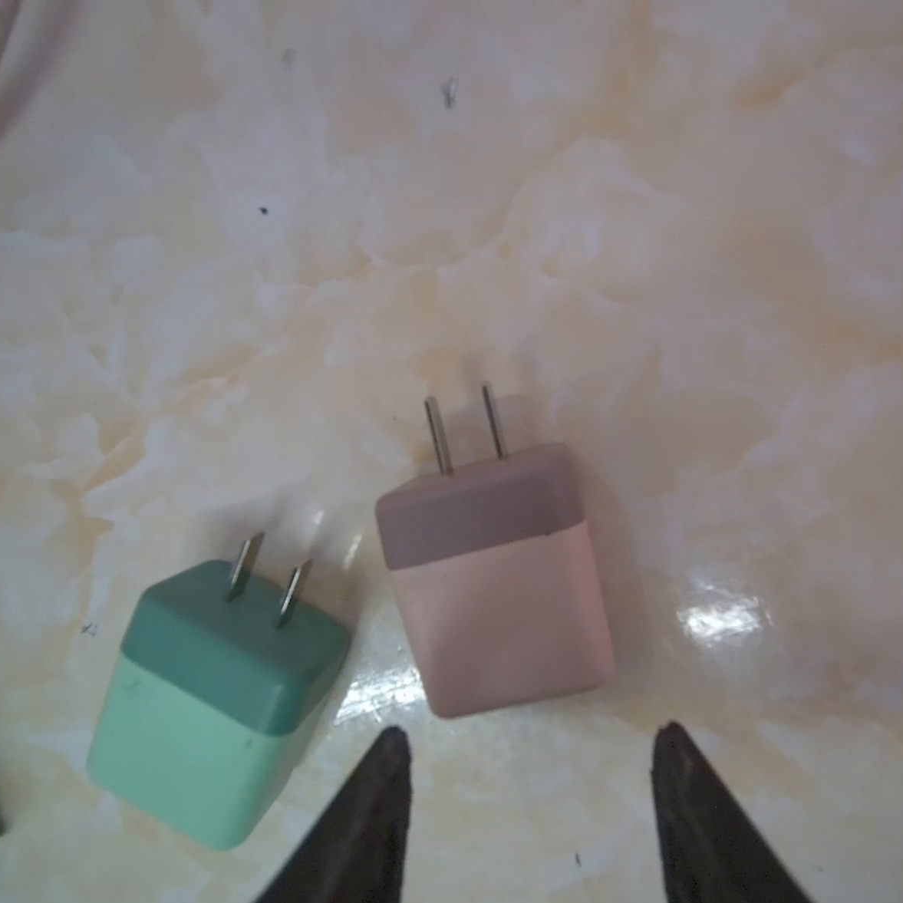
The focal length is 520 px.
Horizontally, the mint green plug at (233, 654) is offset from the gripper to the left.
